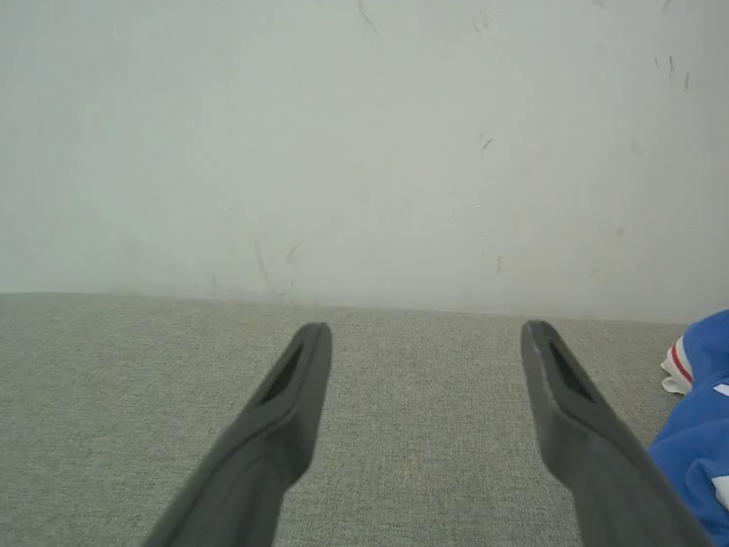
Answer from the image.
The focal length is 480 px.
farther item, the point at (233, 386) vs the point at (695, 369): point at (233, 386)
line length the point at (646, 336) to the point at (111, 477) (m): 0.370
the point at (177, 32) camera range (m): 0.470
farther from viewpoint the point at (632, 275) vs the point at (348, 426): point at (632, 275)
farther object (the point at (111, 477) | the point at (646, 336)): point at (646, 336)
